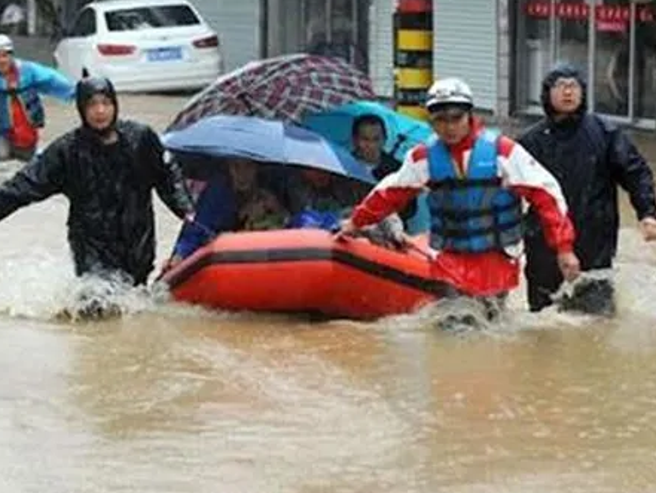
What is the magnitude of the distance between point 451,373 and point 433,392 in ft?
1.51

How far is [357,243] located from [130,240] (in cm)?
121

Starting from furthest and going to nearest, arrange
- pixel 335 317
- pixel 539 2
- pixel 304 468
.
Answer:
pixel 539 2
pixel 335 317
pixel 304 468

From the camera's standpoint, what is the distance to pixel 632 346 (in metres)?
10.4

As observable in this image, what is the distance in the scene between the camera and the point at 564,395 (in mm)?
9317

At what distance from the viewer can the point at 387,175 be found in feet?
38.1

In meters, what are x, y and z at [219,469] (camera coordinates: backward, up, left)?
(-7.89, -0.78, 0.38)

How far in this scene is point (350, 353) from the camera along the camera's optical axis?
10376mm

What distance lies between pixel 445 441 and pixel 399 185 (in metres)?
2.23

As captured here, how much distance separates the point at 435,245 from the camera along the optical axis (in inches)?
415

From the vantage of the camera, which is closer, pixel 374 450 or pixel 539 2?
pixel 374 450

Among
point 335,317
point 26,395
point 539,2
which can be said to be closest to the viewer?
point 26,395

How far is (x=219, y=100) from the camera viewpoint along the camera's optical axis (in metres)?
12.1

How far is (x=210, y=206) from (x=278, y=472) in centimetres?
400

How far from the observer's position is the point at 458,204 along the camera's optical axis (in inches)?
404

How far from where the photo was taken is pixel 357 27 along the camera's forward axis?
99.4 feet

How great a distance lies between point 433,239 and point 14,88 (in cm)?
724

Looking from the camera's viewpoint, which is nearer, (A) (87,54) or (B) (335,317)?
(B) (335,317)

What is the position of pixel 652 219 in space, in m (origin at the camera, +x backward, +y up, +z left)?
(-10.47, 0.12, -1.51)

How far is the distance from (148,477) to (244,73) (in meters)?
4.80

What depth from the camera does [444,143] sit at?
10.3 m

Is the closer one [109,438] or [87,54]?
[109,438]

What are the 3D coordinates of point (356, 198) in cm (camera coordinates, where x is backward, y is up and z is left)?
(-1156, 24, -15)
